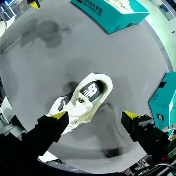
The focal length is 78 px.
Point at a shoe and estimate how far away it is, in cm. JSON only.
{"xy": [83, 97], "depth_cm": 20.6}
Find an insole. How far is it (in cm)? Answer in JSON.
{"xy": [90, 90], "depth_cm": 24.9}
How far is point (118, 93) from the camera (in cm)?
31.3
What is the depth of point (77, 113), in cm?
19.7
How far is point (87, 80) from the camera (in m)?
0.206
